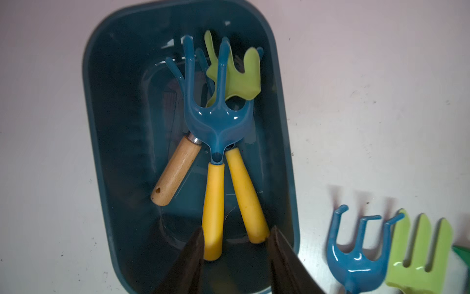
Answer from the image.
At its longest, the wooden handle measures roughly 0.079 m.
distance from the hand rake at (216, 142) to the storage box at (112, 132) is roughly 0.096 m
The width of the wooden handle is 0.024 m.
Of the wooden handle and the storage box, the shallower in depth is the storage box.
